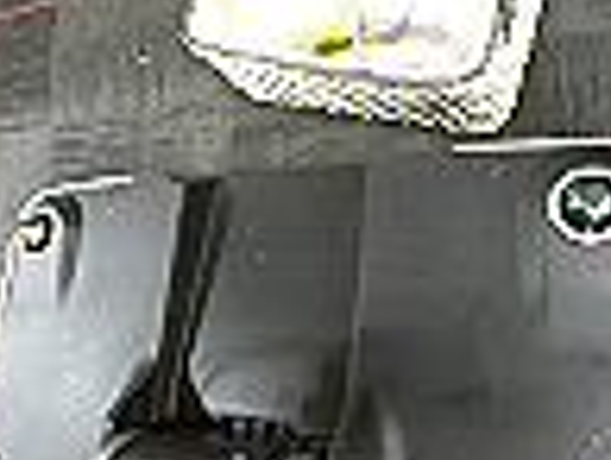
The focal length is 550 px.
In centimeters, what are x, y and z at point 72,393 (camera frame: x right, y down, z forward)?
(-22.5, 15.9, 54.0)

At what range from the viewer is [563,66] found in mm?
672

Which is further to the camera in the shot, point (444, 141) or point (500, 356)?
point (444, 141)

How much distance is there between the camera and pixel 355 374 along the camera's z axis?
0.432 metres

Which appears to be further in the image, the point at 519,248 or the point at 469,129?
the point at 469,129

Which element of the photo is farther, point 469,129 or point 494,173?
point 469,129

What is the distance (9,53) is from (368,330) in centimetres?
101.7

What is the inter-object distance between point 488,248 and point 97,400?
1.252 ft

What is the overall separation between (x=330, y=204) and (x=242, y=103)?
1.312 feet

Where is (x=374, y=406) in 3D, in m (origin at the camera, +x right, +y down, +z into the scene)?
(0.053, 0.134, 0.417)

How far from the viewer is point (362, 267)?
0.453 meters

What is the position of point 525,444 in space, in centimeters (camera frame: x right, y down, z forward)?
(15.2, 14.7, 37.2)

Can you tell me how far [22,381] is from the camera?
22.57 inches

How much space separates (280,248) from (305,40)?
30.6 cm

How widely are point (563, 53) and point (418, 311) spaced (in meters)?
0.447

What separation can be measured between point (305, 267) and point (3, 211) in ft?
2.583

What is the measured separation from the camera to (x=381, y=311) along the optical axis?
1.426 feet

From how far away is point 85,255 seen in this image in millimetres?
583

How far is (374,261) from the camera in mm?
447

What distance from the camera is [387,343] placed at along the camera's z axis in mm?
426

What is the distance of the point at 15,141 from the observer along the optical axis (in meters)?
1.063
